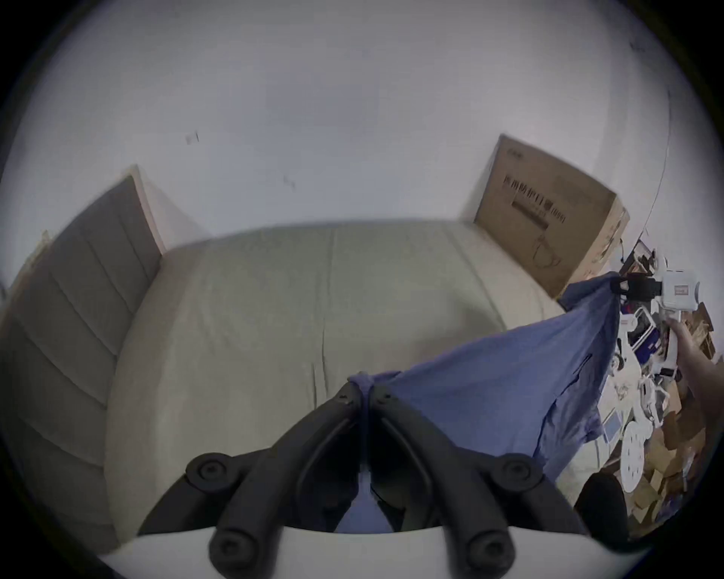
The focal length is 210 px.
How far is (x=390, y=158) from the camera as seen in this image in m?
0.699

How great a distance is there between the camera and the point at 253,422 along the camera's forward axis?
0.299m

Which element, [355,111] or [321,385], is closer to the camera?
[321,385]

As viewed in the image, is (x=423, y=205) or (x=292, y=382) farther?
(x=423, y=205)

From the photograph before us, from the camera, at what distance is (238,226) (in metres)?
0.719

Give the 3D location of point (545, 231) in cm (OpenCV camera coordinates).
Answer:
(73.4, -23.8, 63.4)

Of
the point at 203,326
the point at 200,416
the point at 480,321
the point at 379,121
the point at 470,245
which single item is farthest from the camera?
the point at 470,245

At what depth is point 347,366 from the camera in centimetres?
40.3

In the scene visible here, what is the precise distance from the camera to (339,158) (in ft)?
2.163

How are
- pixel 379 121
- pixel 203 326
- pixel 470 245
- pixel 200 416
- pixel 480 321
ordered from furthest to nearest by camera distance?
pixel 470 245, pixel 379 121, pixel 480 321, pixel 203 326, pixel 200 416

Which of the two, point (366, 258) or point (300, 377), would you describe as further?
point (366, 258)

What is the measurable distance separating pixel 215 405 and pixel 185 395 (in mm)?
80

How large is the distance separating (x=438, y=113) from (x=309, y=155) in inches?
20.05

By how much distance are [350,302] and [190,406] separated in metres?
0.432

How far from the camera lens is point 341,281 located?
1.877 ft

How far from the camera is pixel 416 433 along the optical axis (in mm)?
61

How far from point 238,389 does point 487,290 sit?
2.373ft

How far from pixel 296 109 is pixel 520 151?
912mm

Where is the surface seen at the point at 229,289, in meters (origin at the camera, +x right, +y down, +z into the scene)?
(-0.361, -0.002, 0.512)

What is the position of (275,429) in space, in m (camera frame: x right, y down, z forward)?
(-0.149, 0.239, 0.298)

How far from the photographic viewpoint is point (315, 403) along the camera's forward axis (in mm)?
344

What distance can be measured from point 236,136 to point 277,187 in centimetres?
24.1

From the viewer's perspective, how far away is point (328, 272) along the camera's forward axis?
23.33 inches
